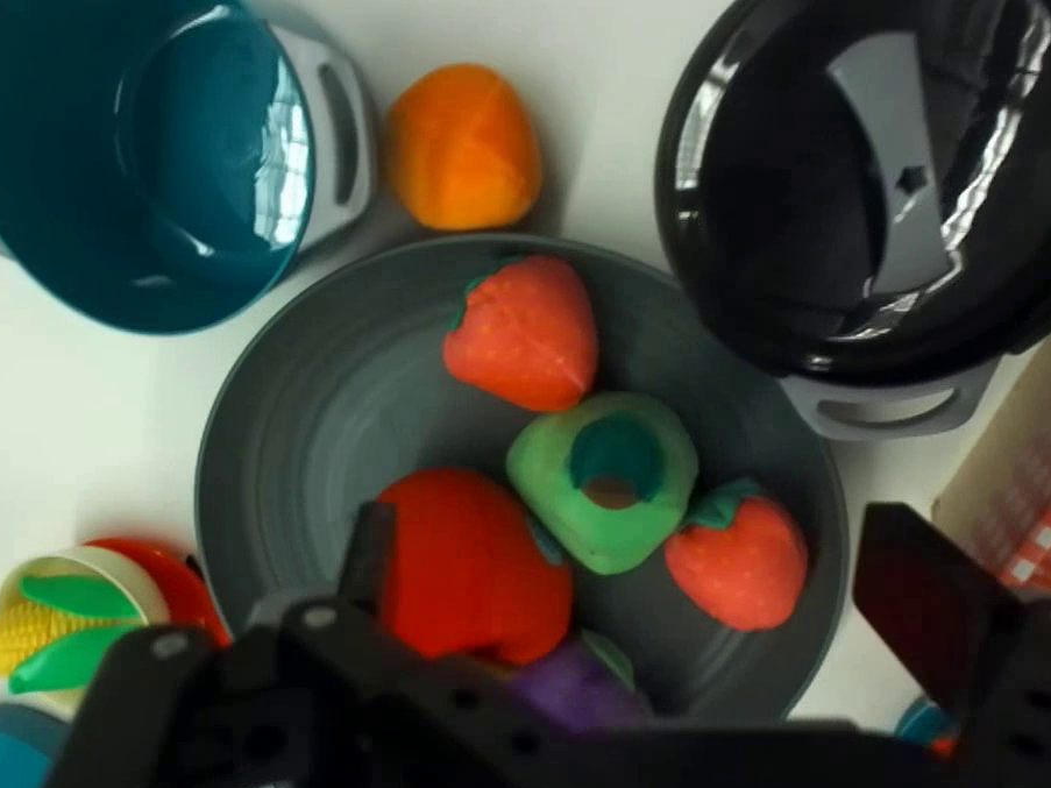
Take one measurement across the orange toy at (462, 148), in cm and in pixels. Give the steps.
Real size ≈ 5.4 cm
Endpoints: (457, 64), (468, 230)
Apparent size = √((468 − 457)² + (230 − 64)²) = 166 px
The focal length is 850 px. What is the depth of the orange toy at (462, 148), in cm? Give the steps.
Depth = focal length × real size ÷ apparent size = 850 × 5.4 ÷ 166 = 27.7 cm
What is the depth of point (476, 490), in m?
0.305
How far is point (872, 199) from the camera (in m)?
0.206
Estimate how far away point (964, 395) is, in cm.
23.9
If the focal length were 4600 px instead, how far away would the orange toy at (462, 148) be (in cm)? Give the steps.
Depth = focal length × real size ÷ apparent size = 4600 × 5.4 ÷ 166 = 149.6 cm
